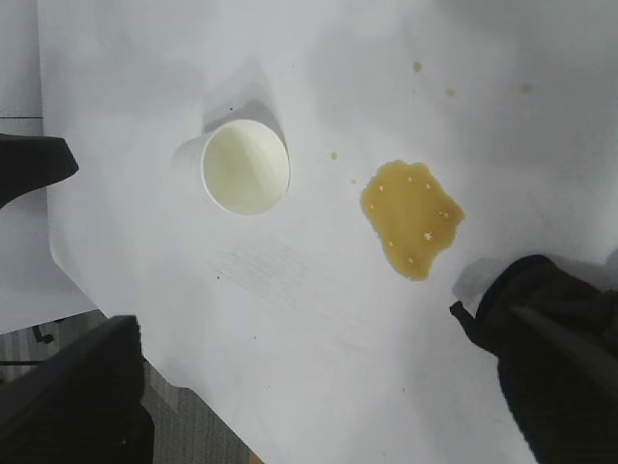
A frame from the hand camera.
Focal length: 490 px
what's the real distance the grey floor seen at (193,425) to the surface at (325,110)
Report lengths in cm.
187cm

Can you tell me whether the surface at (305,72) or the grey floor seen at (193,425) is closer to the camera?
the surface at (305,72)

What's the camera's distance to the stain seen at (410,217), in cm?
30cm

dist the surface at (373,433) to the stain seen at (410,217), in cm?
16cm

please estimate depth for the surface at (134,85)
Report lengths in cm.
51cm

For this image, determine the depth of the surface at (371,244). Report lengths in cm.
33cm

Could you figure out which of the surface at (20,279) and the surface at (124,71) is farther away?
the surface at (20,279)

